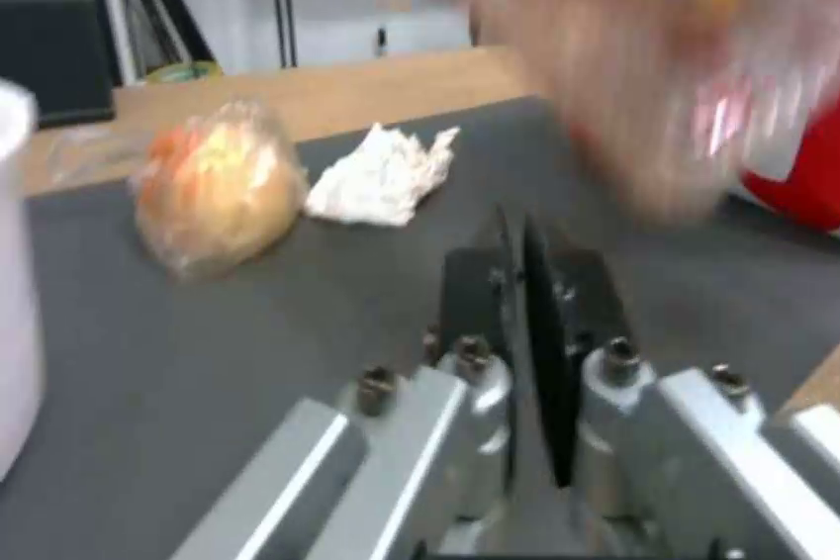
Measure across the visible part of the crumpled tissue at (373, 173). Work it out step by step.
Actual span: about 9.4 cm
Opposite edges: (324, 171), (445, 178)
Apparent span = sqrt((445 - 324)^2 + (178 - 171)^2) = 121 px
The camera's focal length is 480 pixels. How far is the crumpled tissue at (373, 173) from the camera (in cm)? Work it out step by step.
Distance from the camera = focal length * actual span / apparent span = 480 * 9.4 / 121 = 37.3 cm
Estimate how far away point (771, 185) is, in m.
0.36
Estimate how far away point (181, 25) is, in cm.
198.5
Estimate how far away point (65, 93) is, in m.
0.45
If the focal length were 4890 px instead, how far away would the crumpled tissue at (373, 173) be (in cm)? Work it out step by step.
Distance from the camera = focal length * actual span / apparent span = 4890 * 9.4 / 121 = 379.9 cm
